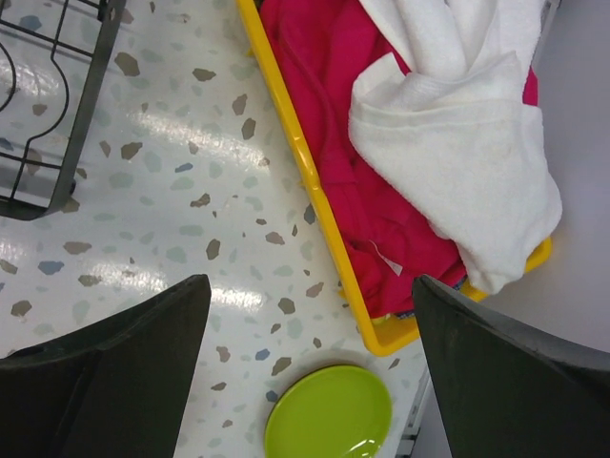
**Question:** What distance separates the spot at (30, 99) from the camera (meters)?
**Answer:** 0.295 m

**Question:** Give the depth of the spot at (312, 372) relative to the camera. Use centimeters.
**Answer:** 39.4 cm

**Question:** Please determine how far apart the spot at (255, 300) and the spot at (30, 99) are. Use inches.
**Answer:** 10.1 in

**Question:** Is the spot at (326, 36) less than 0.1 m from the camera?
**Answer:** no

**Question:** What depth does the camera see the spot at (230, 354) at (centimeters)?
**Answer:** 38.4 cm

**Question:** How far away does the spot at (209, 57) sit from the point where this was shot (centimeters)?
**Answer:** 33.3 cm

